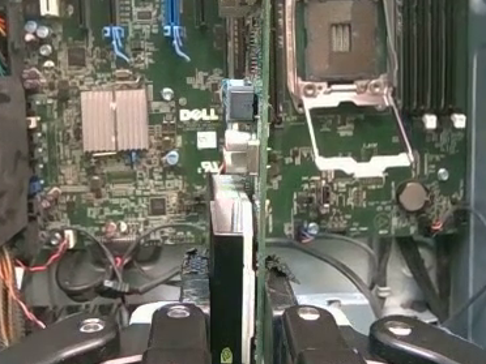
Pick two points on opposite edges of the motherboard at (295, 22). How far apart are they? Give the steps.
True size ≈ 30.3 cm
Edge pixels: (24, 36), (464, 14)
Size in the image = √((464 - 24)² + (36 - 14)²) = 441 px
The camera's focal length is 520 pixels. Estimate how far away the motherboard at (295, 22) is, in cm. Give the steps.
Distance from the camera = focal length × true size / size in the image = 520 × 30.3 / 441 = 35.7 cm
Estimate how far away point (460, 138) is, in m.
0.366
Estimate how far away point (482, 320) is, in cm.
35.6
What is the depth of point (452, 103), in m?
0.360
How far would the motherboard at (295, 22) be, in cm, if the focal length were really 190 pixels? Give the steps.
Distance from the camera = focal length × true size / size in the image = 190 × 30.3 / 441 = 13.1 cm
